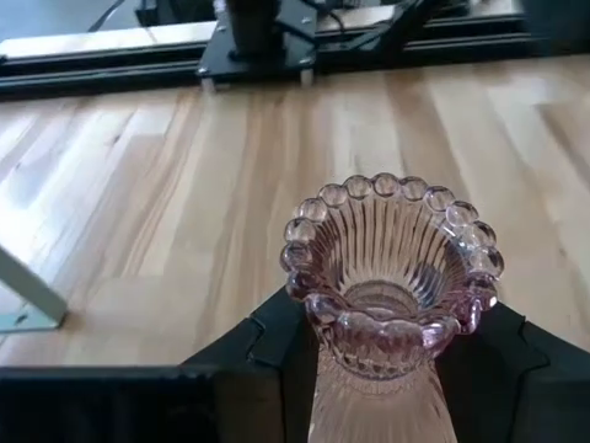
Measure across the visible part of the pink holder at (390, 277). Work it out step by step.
Real size ≈ 3.4 cm
Opposite edges: (305, 307), (489, 307)
Size in the image = 489 - 305 = 184 px
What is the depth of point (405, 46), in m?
0.451
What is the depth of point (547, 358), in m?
0.060
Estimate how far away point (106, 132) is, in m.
0.408
